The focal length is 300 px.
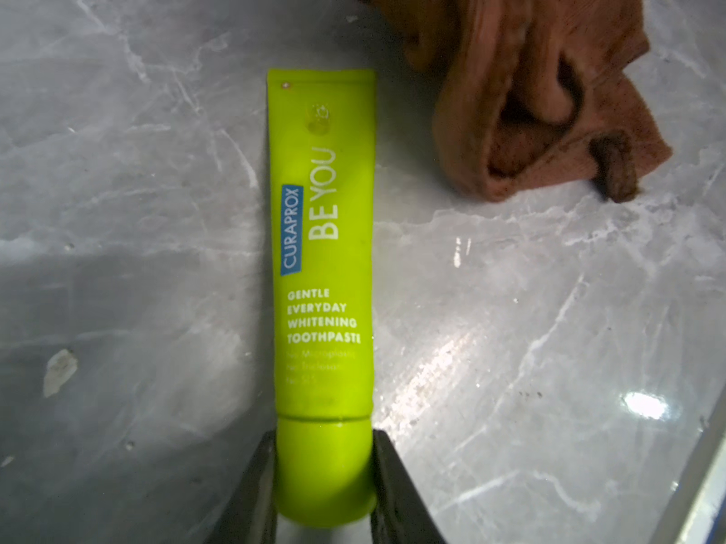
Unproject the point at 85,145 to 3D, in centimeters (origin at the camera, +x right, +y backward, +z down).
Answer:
(-10.3, -10.3, -4.4)

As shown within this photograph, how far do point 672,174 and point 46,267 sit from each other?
0.287 meters

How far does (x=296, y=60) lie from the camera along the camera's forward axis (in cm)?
13.3

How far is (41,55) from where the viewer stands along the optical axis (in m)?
0.105

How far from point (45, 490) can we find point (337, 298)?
0.336 feet

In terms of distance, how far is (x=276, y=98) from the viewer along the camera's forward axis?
110mm

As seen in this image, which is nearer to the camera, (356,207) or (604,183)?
(356,207)

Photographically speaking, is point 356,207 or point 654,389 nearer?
point 356,207

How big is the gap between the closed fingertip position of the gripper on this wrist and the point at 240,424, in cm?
3.2

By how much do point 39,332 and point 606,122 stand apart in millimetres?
239

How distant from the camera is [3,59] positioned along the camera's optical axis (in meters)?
0.101

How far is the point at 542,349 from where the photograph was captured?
0.135 metres

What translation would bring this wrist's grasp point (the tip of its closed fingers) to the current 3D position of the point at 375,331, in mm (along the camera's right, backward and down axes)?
(14, -23, -29)

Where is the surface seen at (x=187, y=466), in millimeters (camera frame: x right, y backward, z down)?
(-56, -92, 58)

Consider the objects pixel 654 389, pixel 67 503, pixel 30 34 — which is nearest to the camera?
pixel 67 503

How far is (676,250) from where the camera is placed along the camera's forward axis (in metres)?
0.168

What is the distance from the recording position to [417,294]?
12.5cm

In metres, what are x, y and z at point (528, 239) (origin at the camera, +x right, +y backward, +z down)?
(0.074, -0.146, -0.014)

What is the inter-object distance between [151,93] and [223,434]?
125mm

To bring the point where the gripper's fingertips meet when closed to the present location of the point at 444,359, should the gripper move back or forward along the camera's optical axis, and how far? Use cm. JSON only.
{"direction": "forward", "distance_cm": 2.8}

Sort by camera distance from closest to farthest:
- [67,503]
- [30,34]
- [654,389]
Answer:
[67,503], [30,34], [654,389]

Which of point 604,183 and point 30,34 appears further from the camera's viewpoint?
point 604,183

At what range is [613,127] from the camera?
0.497 ft

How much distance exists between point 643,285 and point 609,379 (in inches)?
1.91

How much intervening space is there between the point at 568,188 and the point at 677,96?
0.104 metres

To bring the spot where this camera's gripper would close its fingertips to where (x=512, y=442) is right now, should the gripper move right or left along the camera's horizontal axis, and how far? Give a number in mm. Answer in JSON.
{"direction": "right", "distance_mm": 66}

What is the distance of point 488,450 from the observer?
120 mm
